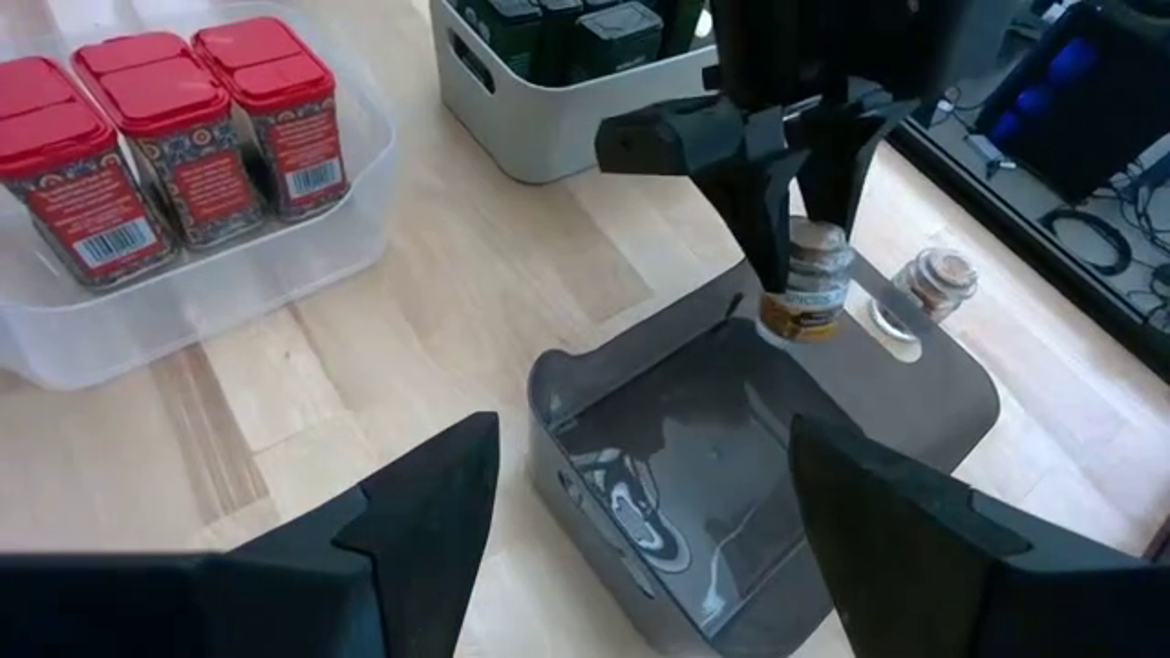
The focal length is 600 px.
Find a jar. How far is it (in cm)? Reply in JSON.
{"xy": [66, 176], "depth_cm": 24.5}
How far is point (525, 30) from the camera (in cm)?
36.6
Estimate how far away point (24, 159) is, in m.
0.234
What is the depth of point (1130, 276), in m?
1.908
